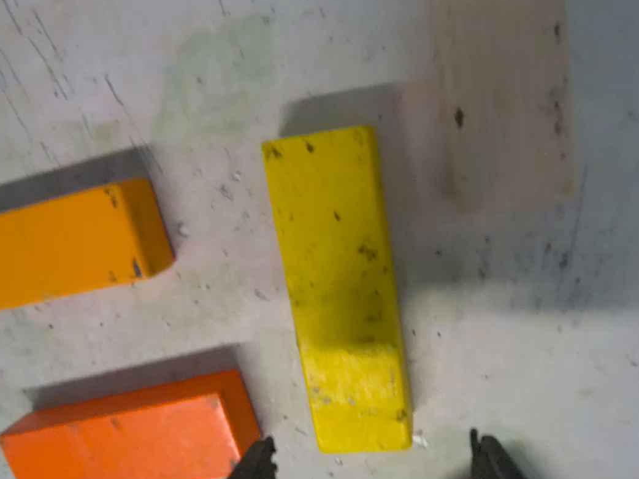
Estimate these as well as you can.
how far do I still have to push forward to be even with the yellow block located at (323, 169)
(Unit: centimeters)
4.0
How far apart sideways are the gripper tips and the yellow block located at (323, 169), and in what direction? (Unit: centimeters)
1.2 to the left
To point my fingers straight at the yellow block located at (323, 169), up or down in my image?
up
